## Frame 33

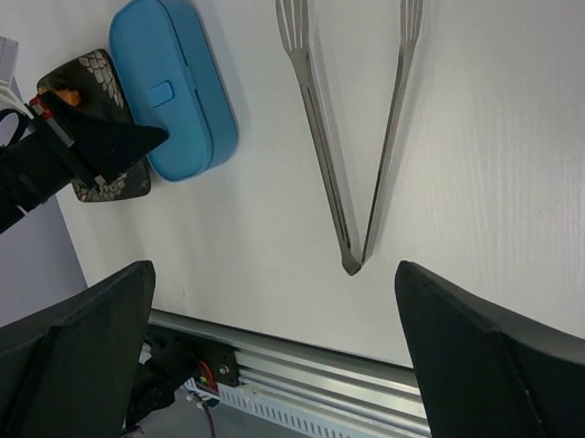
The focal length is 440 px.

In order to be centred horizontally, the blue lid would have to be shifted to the right.
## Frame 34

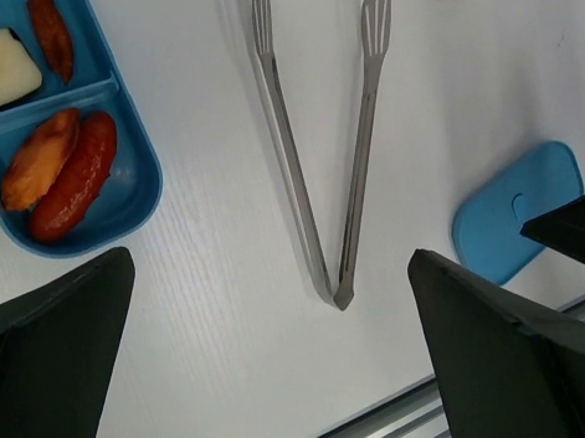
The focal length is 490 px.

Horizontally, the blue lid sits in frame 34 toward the right.
